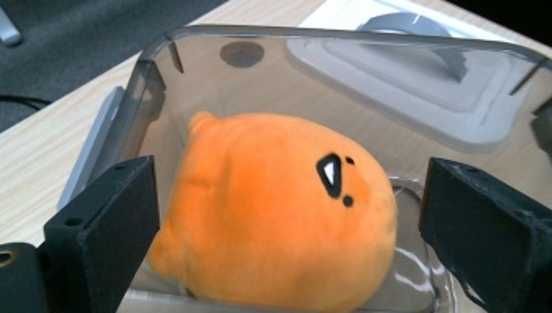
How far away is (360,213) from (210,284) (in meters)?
0.08

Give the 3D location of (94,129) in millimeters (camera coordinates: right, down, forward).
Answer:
(-100, -15, 182)

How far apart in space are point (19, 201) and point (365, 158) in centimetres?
28.2

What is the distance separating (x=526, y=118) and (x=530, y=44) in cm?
26.8

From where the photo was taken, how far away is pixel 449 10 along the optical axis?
1.438 ft

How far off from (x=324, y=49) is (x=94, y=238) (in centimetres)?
18.2

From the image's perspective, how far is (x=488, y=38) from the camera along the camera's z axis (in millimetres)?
404

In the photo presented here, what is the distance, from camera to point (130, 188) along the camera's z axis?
0.266 feet

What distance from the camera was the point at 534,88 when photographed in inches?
7.82

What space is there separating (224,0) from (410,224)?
1.50 m

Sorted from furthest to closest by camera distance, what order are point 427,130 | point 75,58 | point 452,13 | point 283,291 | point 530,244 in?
1. point 75,58
2. point 452,13
3. point 427,130
4. point 283,291
5. point 530,244

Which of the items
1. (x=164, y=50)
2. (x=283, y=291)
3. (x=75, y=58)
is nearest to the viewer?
(x=283, y=291)

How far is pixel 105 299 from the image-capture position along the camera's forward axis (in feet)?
0.23

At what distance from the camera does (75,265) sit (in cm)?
6.2

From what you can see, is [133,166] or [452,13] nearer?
[133,166]

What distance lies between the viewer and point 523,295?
66 millimetres

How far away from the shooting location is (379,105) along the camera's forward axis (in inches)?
13.61

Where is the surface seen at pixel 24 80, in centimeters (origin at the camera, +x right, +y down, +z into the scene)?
(-94.7, -28.5, 122.1)

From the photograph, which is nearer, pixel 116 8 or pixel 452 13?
pixel 452 13

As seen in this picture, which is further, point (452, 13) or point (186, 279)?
point (452, 13)

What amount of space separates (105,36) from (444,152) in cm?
144.7

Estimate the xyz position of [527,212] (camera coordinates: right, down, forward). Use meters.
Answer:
(0.049, 0.011, 0.068)

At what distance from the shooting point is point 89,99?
1.116 feet
